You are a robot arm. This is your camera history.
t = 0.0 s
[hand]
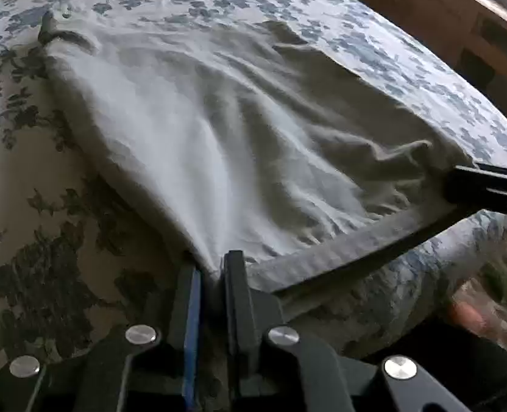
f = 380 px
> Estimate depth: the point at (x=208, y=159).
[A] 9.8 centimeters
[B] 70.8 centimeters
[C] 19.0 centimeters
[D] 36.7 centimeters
[C] 19.0 centimeters
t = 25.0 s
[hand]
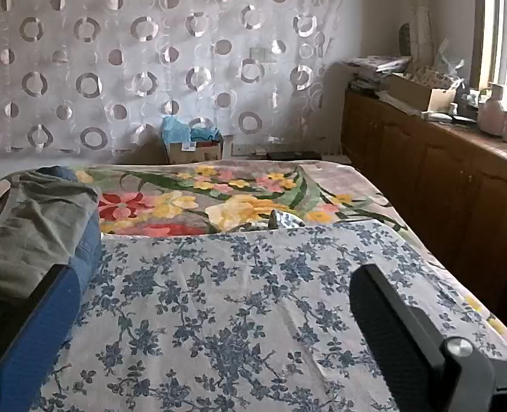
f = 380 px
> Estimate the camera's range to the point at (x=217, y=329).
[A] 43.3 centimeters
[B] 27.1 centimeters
[A] 43.3 centimeters
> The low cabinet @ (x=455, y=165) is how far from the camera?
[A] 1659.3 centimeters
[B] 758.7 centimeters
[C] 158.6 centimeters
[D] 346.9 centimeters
[C] 158.6 centimeters
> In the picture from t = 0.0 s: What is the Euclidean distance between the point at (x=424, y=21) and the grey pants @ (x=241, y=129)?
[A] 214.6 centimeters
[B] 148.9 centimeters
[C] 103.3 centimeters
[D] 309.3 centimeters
[B] 148.9 centimeters
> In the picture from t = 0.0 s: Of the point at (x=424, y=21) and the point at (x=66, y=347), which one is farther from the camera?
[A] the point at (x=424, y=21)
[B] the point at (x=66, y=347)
[A] the point at (x=424, y=21)
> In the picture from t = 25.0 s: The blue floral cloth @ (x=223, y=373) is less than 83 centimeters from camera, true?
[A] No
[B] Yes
[B] Yes
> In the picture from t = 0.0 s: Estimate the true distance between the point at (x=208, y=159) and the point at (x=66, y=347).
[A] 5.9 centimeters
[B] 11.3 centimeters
[B] 11.3 centimeters
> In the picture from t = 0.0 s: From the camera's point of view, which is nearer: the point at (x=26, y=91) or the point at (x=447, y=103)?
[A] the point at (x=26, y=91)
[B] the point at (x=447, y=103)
[A] the point at (x=26, y=91)
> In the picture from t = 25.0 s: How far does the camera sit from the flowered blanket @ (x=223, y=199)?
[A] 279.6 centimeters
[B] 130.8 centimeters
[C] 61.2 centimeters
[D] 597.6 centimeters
[B] 130.8 centimeters
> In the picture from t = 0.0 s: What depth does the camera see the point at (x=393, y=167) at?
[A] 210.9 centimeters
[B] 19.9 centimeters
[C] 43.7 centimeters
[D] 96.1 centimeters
[B] 19.9 centimeters
